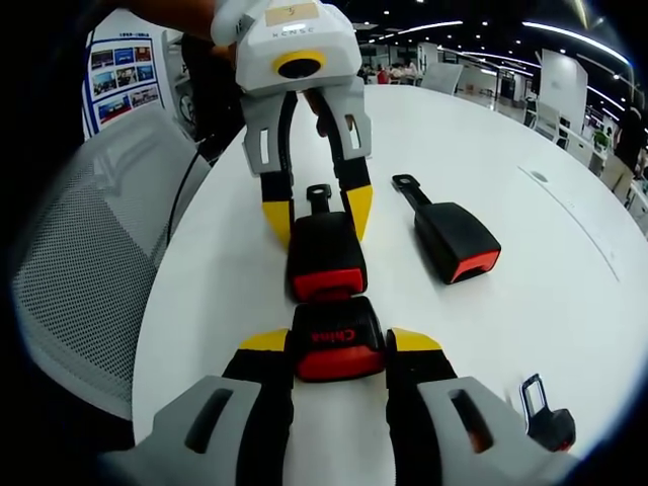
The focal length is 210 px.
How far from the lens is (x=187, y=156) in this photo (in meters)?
0.318

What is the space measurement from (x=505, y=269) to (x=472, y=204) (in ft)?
0.316

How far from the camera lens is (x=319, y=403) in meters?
0.096

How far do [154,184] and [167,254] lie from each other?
0.155 m

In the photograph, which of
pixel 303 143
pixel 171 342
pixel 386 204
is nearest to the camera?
pixel 171 342

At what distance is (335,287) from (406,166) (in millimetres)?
222

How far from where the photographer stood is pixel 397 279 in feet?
0.500

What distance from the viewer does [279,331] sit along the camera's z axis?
104 mm

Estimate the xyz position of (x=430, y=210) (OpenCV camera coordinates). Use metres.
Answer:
(0.086, -0.023, 0.168)

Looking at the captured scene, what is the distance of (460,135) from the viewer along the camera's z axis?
0.382 m

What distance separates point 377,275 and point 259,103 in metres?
0.157

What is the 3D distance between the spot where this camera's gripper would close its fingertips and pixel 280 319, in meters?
0.041

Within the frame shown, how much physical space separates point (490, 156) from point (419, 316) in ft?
1.210

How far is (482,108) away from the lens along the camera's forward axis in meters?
0.664

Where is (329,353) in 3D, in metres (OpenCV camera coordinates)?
(0.000, 0.059, 0.097)

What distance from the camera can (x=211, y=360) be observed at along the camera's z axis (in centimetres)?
11.6

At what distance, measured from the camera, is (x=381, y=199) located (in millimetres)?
226

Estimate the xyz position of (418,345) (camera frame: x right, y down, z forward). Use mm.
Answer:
(41, 50, 83)

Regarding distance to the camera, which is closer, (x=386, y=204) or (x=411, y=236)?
(x=411, y=236)

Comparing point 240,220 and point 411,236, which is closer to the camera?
point 411,236

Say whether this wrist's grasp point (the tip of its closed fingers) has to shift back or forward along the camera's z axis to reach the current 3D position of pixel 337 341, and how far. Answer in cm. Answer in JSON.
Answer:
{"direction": "back", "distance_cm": 2.5}

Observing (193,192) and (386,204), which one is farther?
(193,192)

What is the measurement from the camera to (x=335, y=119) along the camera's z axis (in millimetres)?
142

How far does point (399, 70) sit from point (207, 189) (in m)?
5.065

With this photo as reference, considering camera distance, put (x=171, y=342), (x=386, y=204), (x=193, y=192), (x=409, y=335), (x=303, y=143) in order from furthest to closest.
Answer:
(x=303, y=143), (x=193, y=192), (x=386, y=204), (x=171, y=342), (x=409, y=335)

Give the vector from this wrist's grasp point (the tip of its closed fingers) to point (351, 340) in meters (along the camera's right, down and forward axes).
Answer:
(0.007, -0.009, -0.025)

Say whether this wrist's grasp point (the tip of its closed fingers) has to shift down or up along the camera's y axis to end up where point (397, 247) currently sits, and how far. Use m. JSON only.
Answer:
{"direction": "up", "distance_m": 0.053}
